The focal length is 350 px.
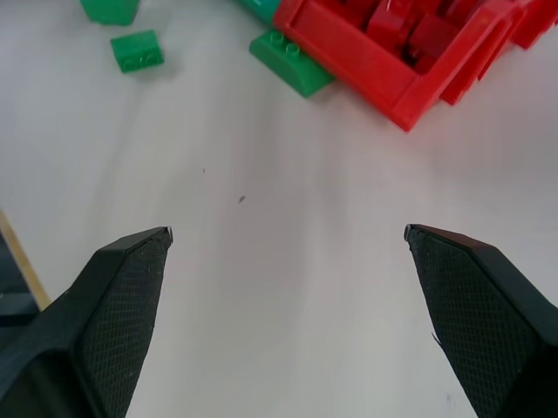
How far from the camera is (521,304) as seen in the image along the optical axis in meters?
0.06

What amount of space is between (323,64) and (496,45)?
0.10 meters

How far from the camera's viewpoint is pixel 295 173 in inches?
8.77

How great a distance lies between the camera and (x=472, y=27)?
17.2cm

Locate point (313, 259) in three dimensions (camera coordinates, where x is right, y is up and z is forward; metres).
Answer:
(0.023, -0.029, 0.197)

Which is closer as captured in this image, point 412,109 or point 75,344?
point 75,344

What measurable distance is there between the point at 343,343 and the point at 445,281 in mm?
106

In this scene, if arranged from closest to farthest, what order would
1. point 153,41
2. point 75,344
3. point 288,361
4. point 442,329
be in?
point 75,344 → point 442,329 → point 288,361 → point 153,41

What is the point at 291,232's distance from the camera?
8.06 inches

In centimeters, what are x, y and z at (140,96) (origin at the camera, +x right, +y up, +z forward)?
(-9.9, 8.4, 25.4)

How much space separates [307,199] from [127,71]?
6.29 inches

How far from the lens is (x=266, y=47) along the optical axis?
242mm

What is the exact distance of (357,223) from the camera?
0.674ft

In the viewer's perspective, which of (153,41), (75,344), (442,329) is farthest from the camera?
(153,41)

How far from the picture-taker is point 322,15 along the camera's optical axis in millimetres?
216

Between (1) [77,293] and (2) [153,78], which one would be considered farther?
(2) [153,78]

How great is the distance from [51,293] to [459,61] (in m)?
0.25

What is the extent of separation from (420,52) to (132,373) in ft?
0.74

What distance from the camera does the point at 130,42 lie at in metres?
0.24

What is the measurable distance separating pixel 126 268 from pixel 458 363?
0.247 feet

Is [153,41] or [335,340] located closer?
[335,340]

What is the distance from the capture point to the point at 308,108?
0.808ft

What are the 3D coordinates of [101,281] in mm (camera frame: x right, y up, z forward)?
(-33, -14, 66)
